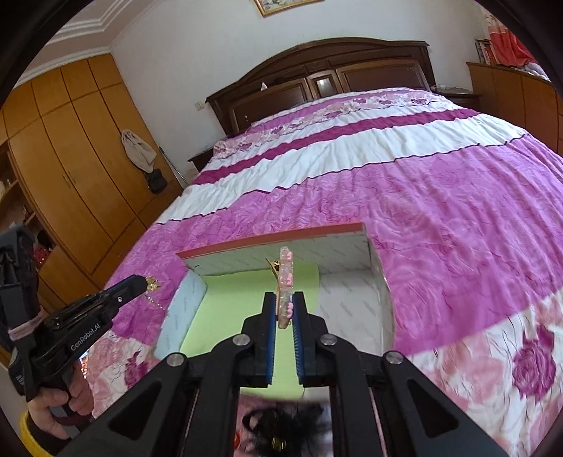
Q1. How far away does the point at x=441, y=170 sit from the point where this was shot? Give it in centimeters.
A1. 33.3

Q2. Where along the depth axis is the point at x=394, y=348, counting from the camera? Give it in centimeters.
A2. 17.2

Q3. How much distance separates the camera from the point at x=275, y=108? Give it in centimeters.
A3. 153.8

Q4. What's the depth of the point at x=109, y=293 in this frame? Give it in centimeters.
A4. 14.5

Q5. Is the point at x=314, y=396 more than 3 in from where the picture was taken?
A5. yes

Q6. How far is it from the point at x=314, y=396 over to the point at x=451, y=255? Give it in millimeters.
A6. 222

